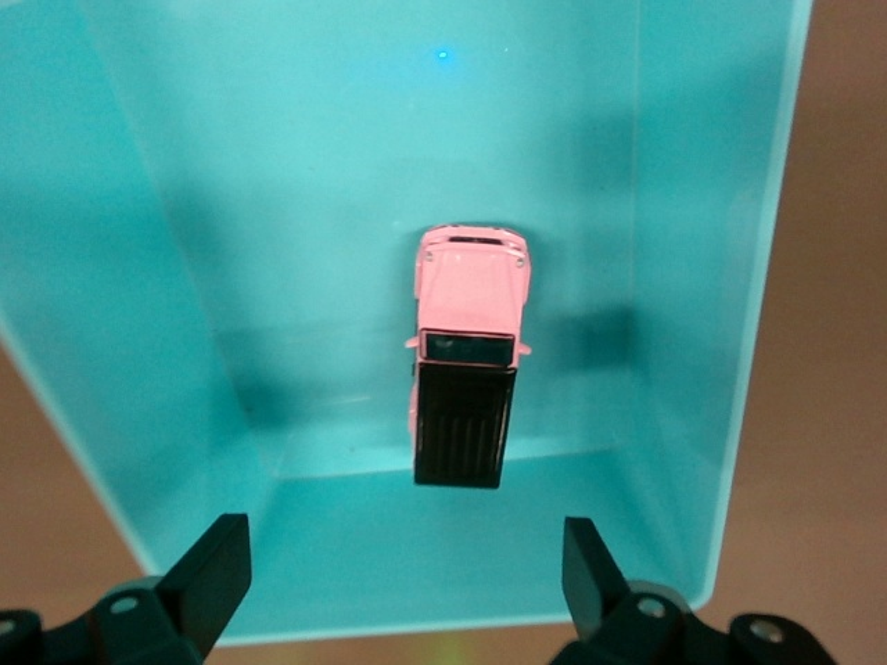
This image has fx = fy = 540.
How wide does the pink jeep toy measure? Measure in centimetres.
4.5
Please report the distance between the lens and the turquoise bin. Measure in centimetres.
21.5
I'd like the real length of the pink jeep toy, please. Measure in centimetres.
12.3
